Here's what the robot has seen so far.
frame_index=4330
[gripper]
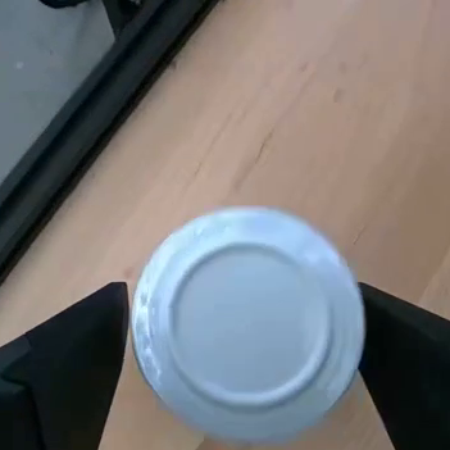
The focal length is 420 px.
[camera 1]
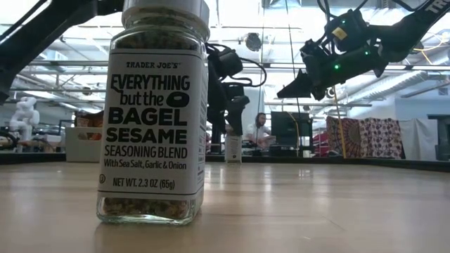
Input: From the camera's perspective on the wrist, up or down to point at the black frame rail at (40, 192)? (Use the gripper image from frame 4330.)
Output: Up.
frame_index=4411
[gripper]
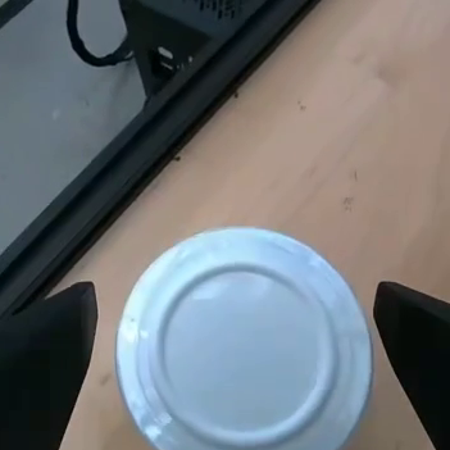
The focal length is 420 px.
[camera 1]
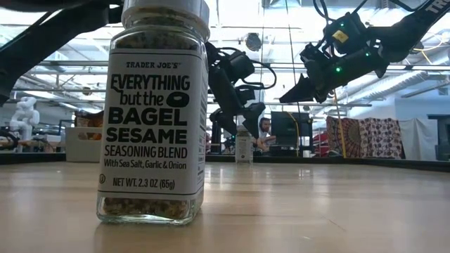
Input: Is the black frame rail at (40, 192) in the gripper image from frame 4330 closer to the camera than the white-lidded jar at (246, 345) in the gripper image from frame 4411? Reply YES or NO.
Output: NO.
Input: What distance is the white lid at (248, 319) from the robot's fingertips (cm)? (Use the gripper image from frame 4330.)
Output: About 3.4 centimeters.
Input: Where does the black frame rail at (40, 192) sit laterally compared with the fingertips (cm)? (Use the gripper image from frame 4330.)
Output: Left: 7.7 centimeters.
